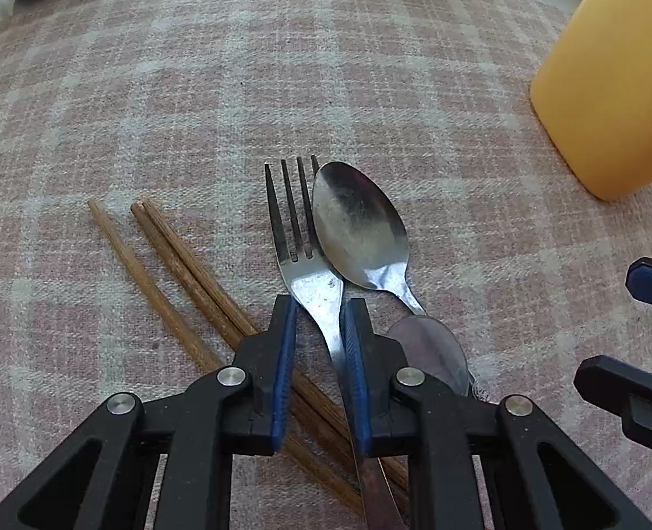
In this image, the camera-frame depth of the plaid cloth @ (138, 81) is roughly 14.6 cm.
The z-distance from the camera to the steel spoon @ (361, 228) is 13.4 cm.
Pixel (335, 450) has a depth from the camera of 11.9 cm.
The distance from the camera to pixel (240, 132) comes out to 14.6 cm.
